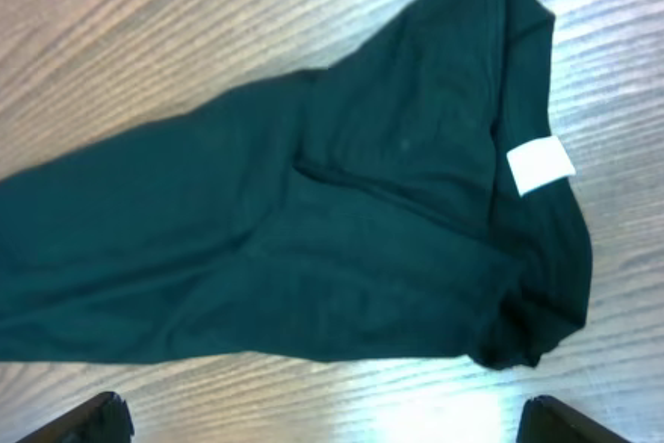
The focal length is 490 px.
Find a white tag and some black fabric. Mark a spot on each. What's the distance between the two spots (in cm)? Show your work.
White tag: at (537, 159), depth ~ 29.8 cm
Black fabric: at (300, 223), depth ~ 33.3 cm
Gap in the image plane ~ 15.1 cm
Depth gap = 33.3 - 29.8 = 3.5 cm
Distance = sqrt(gap in the image plane**2 + depth gap**2) = sqrt(15.1**2 + 3.5**2) = 15.5 cm
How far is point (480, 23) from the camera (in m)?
0.275
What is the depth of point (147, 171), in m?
0.386
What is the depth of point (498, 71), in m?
0.276
